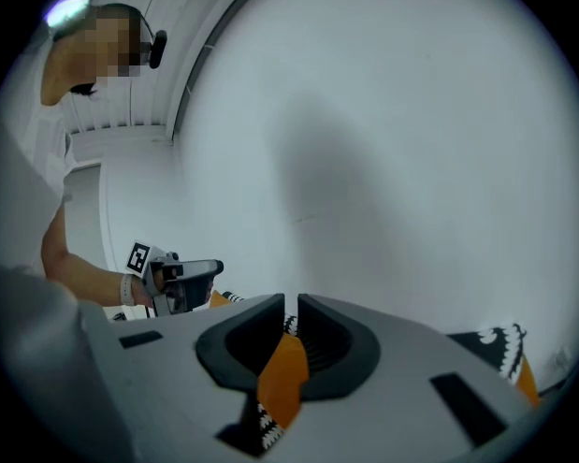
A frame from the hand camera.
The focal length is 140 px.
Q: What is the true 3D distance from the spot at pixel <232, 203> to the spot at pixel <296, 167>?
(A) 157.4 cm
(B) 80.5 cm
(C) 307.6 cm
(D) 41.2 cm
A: D
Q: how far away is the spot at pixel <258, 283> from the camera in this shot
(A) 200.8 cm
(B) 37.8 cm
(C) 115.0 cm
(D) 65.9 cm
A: D
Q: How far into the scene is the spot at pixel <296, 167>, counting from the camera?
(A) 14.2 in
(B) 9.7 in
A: A
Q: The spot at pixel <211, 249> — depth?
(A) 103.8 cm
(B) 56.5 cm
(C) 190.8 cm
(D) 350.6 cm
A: A
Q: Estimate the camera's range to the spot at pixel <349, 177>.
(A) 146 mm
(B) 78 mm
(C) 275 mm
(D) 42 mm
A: C
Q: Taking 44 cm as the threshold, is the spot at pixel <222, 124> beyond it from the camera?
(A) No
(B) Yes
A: B
